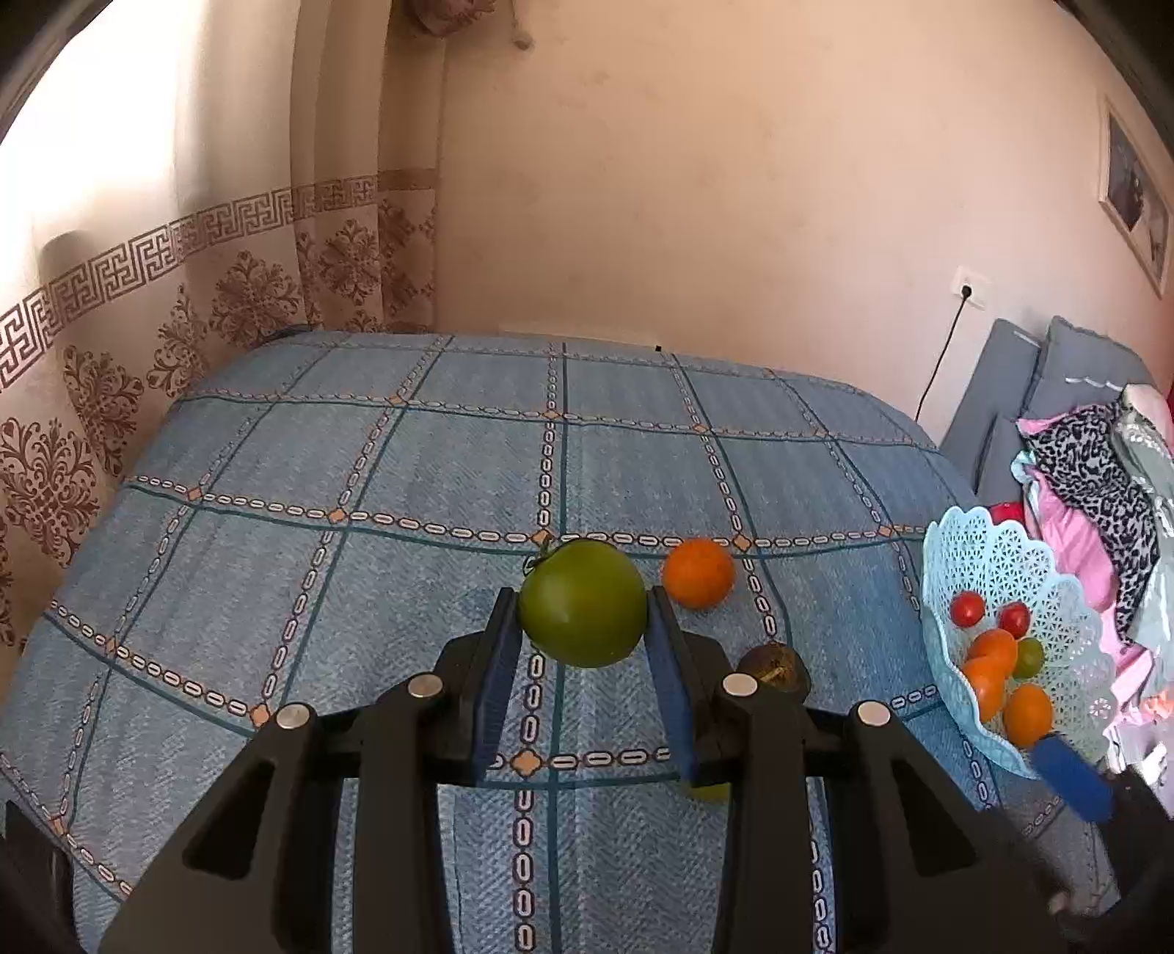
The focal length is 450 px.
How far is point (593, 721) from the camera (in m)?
0.184
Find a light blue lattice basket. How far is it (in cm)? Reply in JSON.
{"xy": [963, 534], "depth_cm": 24.2}
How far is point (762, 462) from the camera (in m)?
0.344
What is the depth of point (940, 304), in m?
0.954
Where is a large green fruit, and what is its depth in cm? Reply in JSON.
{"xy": [580, 604], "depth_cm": 10.8}
